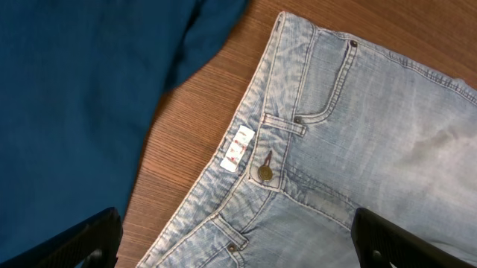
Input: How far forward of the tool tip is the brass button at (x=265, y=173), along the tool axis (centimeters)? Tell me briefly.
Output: Around 15.7 centimeters forward.
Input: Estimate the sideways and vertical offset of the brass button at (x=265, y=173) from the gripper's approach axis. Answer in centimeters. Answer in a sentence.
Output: Go 3.1 centimeters right and 8.9 centimeters down.
